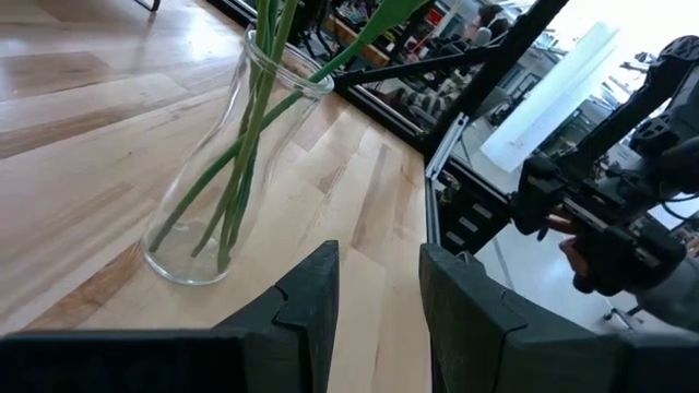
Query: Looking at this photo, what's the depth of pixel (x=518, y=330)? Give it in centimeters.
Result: It's about 6.0 cm away.
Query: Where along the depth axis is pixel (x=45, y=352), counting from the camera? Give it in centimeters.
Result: Pixel (x=45, y=352) sits about 3.4 cm away.
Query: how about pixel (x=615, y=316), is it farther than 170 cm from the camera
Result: Yes
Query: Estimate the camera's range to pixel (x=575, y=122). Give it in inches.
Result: 170.3 in or so.
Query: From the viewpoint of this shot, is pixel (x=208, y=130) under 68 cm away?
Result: Yes
